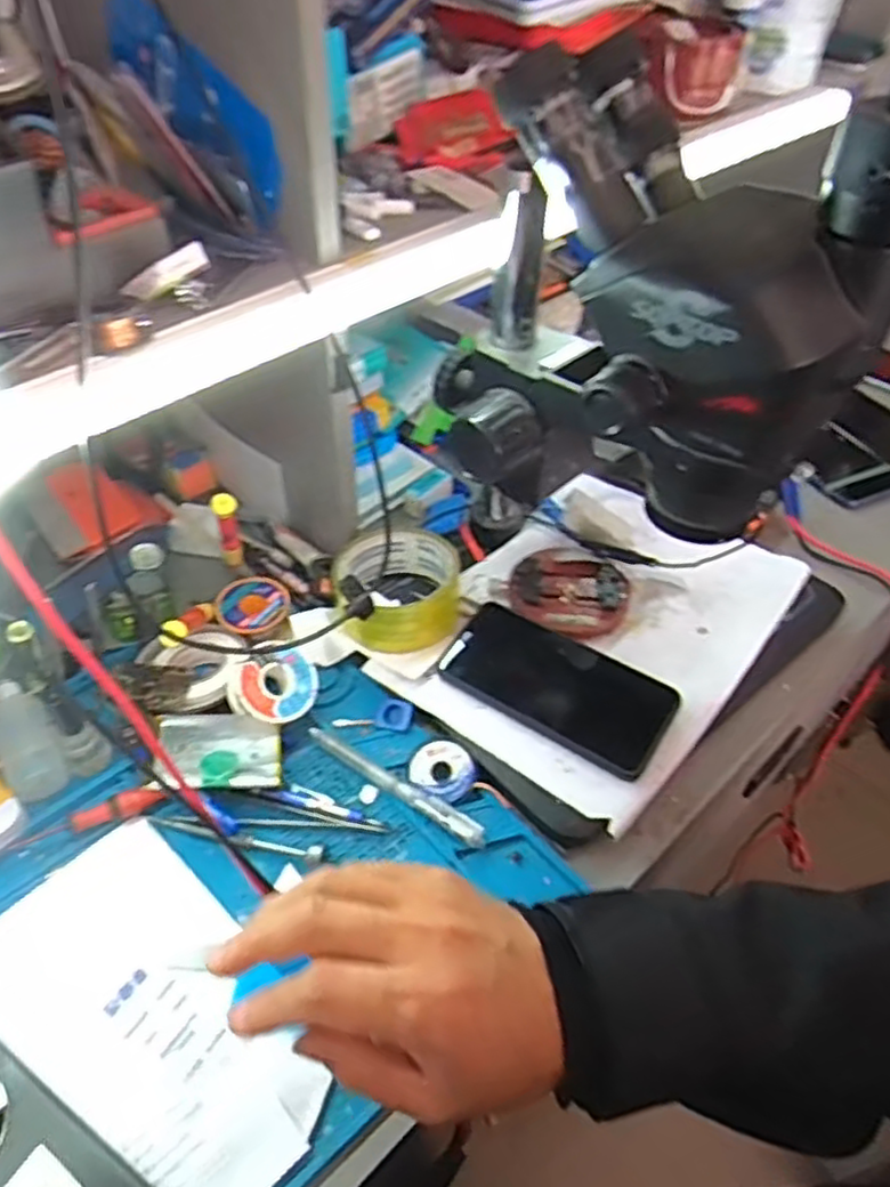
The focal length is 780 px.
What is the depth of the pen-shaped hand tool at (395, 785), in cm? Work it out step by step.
Opposite edges: (310, 729), (485, 842)
Physical size parallel to the image plane ≈ 13.5 cm
Apparent size = sqrt((485 - 310)^2 + (842 - 729)^2) = 208 px
Depth = focal length * physical size / apparent size = 780 * 13.5 / 208 = 50.6 cm
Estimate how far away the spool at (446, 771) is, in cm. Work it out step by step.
Opposite edges: (415, 752), (474, 786)
Physical size parallel to the image plane ≈ 4.4 cm
Apparent size = sqrt((474 - 415)^2 + (786 - 752)^2) = 68 px
Depth = focal length * physical size / apparent size = 780 * 4.4 / 68 = 50.5 cm
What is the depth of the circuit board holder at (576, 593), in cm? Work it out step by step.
Opposite edges: (506, 593), (631, 593)
Physical size parallel to the image plane ≈ 9.5 cm
Apparent size = 631 - 506 = 125 px
Depth = focal length * physical size / apparent size = 780 * 9.5 / 125 = 59.3 cm
